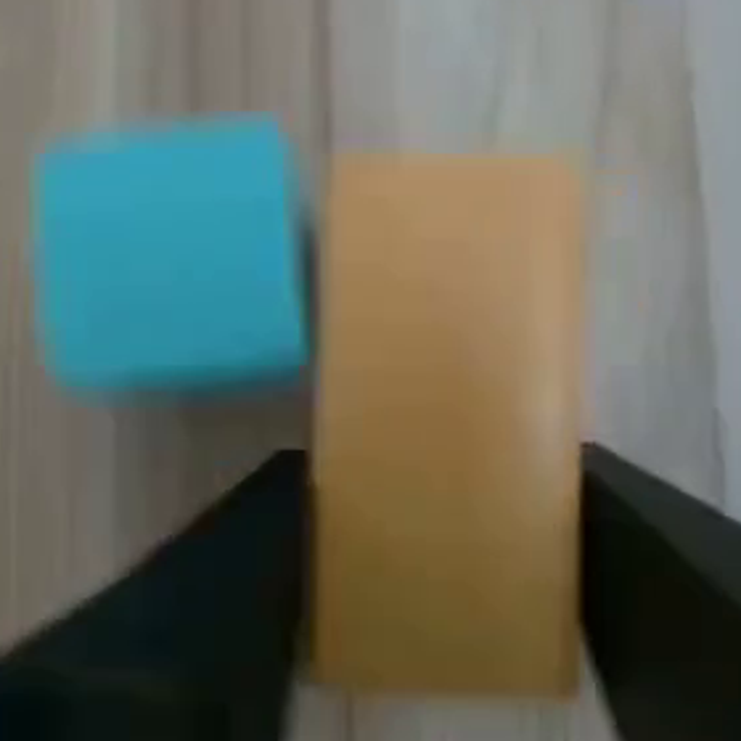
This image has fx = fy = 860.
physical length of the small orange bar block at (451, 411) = 58 millimeters
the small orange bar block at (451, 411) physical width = 29 millimeters
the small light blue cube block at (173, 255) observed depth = 96 millimeters
